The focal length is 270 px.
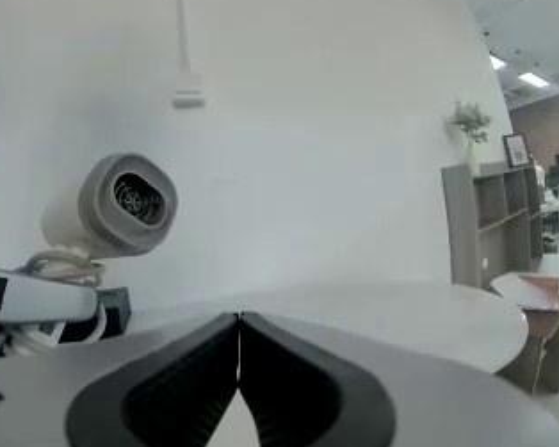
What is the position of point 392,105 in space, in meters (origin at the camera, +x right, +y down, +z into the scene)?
(0.441, -0.428, 0.936)

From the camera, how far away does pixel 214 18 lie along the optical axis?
0.66m

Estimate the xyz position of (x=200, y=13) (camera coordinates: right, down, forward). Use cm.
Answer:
(-22.8, -64.0, 64.2)

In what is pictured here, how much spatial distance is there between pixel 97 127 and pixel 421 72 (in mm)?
1262

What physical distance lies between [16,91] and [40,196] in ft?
1.02

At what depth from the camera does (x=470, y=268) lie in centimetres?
100.5

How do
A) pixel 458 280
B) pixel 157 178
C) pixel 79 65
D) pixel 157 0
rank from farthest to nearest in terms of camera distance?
pixel 458 280 → pixel 157 0 → pixel 79 65 → pixel 157 178

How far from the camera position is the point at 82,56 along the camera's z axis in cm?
52.2

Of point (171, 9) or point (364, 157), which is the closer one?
point (171, 9)

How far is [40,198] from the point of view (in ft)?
1.69

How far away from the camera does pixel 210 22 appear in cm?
65.7

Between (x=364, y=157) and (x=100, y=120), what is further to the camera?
(x=364, y=157)

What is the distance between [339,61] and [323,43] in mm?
85

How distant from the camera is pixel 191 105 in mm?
652

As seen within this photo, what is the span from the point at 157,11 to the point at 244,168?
1.824 feet

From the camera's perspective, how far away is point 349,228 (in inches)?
33.99

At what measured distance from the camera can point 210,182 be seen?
0.69 m

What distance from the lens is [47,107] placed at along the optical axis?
501 mm

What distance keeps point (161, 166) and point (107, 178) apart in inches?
22.01

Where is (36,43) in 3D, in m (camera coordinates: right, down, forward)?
(-0.679, -0.488, 0.461)

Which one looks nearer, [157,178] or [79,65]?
[157,178]

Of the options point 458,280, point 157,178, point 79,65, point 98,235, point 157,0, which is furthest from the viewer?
point 458,280

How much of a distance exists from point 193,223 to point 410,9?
1.39 metres
